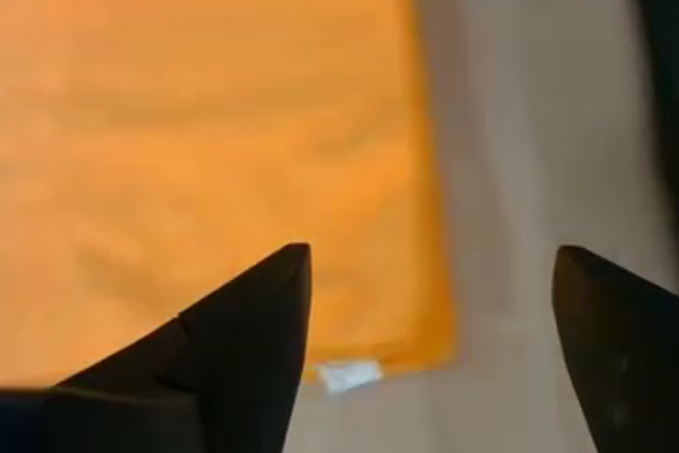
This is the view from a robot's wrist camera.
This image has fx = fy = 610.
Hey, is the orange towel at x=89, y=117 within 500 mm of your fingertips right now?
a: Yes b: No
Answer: a
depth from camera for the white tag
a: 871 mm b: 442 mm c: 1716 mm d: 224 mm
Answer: d
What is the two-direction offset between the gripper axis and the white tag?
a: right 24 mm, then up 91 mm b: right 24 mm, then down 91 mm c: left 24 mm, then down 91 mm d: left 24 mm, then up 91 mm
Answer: c
